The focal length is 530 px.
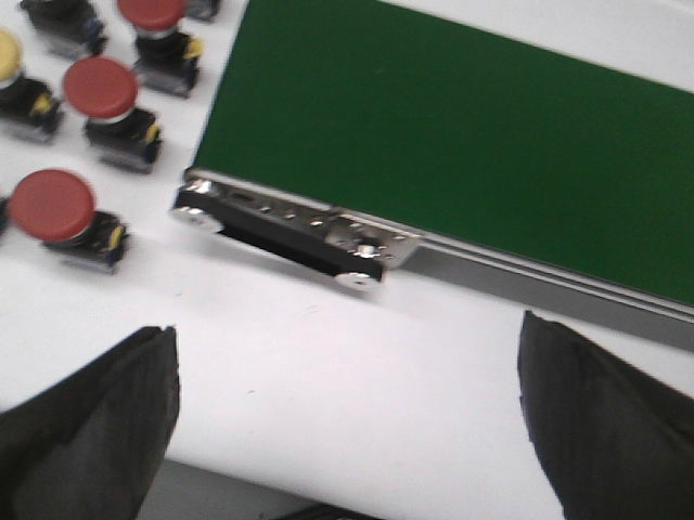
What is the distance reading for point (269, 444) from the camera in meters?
0.30

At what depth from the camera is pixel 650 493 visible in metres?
0.07

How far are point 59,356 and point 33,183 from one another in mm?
103

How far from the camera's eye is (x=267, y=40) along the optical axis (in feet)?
1.02

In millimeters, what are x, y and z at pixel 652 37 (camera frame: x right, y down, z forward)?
(257, -168, 453)

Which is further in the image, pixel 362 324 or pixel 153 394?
pixel 362 324

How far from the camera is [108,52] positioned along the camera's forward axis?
37.0 centimetres

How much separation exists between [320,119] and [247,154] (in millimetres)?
46

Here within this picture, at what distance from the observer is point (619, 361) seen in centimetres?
8.7

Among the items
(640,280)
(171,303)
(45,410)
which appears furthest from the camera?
(171,303)

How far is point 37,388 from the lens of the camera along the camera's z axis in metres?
0.29

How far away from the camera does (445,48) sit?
13.00 inches

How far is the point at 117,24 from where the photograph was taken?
37.8 centimetres

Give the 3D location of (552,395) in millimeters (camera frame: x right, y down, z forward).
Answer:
(38, 30, 100)

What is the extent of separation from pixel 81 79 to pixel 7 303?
135 millimetres

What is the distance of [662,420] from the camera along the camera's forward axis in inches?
2.85

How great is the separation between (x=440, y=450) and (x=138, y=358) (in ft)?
0.87

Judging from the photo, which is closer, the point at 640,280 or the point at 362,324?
the point at 640,280

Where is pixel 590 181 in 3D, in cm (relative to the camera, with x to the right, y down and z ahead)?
(14.2, -3.2, 31.4)

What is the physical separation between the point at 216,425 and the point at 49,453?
0.25m

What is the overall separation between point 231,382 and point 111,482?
0.23 metres

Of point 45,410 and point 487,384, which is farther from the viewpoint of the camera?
point 487,384

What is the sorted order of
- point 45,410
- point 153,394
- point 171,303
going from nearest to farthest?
point 45,410 → point 153,394 → point 171,303
